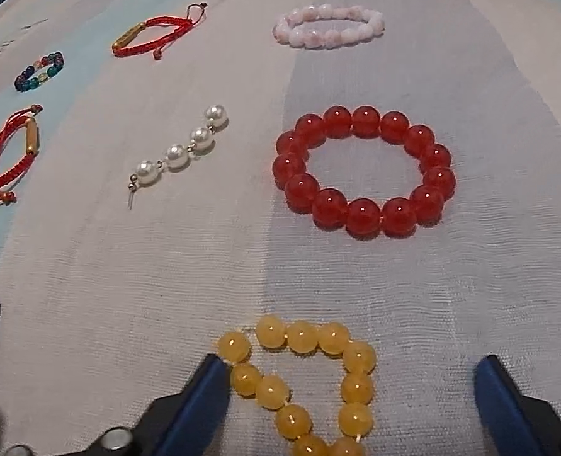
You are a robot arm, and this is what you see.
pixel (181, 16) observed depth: 12.4 in
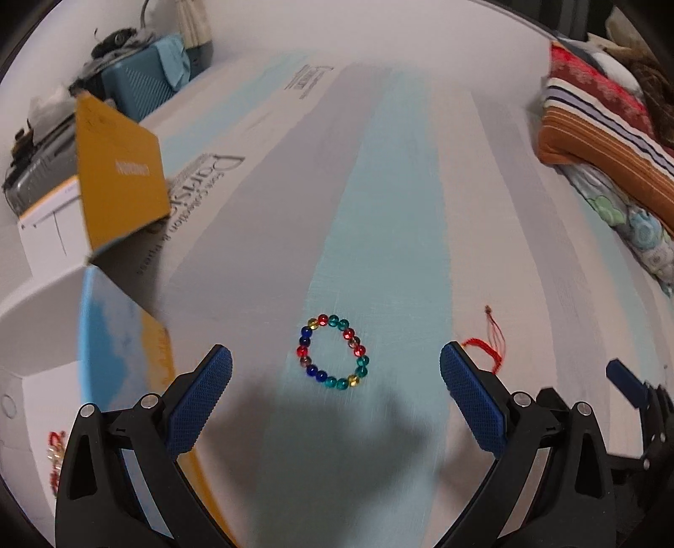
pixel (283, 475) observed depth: 6.1 in
